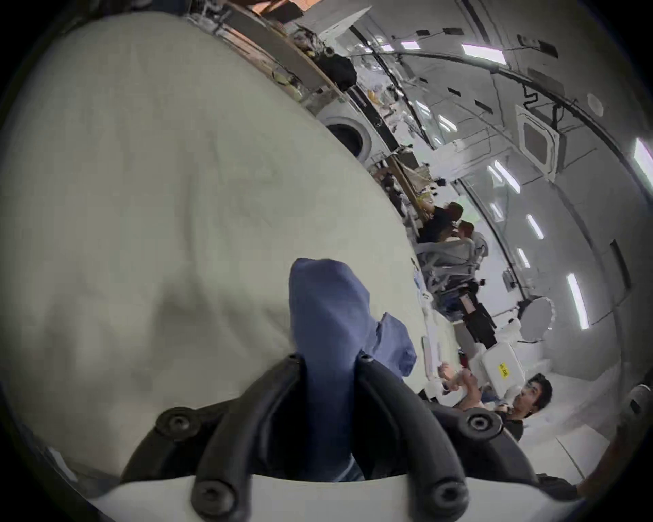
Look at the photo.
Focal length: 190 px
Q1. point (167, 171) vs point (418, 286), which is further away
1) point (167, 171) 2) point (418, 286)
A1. 2

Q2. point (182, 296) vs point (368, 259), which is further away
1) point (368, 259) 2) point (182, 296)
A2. 1

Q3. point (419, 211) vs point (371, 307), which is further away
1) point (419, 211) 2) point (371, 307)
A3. 1

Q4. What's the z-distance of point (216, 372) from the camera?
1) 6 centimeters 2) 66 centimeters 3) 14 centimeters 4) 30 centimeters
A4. 3

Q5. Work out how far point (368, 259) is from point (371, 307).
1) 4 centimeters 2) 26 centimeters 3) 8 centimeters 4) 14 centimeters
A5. 4

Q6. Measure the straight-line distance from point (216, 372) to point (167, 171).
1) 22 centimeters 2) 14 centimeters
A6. 1

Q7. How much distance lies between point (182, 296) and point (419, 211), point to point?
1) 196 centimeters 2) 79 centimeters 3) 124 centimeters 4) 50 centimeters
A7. 1

